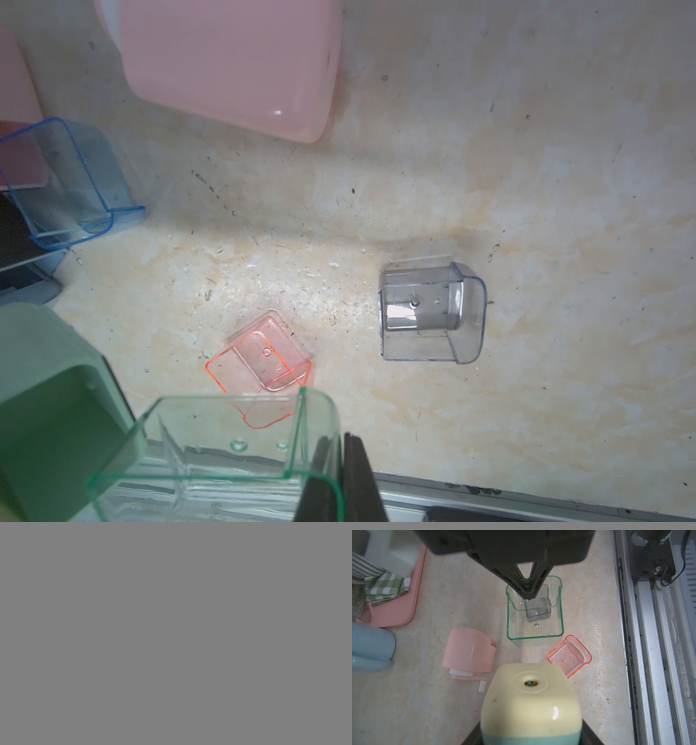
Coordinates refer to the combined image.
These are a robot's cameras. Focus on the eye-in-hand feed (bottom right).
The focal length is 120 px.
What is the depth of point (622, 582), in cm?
25.0
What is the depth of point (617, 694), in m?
0.205
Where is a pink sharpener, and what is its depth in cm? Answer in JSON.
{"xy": [469, 651], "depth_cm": 17.8}
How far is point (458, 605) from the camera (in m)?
0.292
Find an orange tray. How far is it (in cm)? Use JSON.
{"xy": [569, 656], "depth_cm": 22.8}
